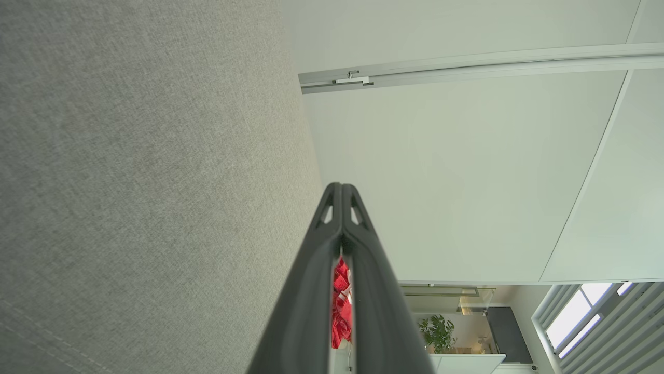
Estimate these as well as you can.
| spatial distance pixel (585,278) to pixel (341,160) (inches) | 49.5 |
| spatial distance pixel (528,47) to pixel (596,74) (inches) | 9.1 |
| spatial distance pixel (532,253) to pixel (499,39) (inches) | 35.1 |
